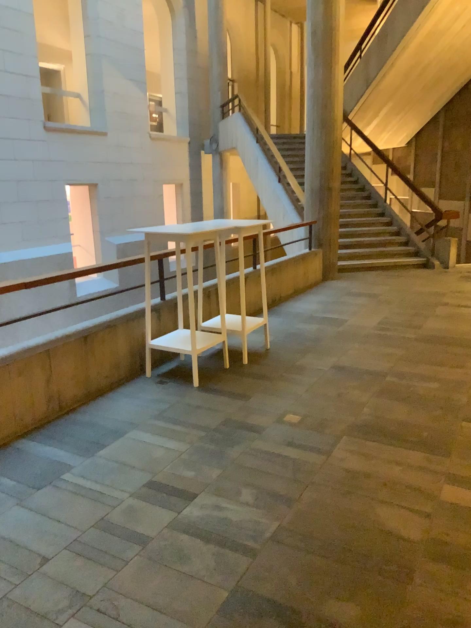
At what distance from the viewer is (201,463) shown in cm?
291

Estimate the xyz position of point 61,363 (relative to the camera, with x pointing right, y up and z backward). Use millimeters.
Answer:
(-1171, -379, -3551)

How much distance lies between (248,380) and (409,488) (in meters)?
1.69

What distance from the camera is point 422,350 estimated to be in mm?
4656

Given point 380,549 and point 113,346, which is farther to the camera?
point 113,346

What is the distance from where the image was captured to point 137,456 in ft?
9.79

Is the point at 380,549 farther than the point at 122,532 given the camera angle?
No

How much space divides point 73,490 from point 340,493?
1.34m

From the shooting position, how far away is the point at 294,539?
89.1 inches

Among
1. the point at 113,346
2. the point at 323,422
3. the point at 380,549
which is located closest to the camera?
the point at 380,549

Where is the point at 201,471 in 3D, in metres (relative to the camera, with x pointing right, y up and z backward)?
(-0.18, -0.88, -2.83)

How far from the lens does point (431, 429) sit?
3.21 metres

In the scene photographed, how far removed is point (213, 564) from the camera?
2.13 meters

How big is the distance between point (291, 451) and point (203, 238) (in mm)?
1792

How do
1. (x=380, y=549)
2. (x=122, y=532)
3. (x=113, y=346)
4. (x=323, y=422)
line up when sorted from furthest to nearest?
(x=113, y=346)
(x=323, y=422)
(x=122, y=532)
(x=380, y=549)

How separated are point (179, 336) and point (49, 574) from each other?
91.5 inches

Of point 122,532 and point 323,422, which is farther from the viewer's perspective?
point 323,422

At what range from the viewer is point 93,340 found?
383cm

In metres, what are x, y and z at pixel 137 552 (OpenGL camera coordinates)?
(-0.41, -1.03, -2.21)

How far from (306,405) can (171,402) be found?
944mm

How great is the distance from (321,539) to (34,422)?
6.59 feet

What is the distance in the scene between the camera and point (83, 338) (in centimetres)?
374

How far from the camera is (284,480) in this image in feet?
8.93
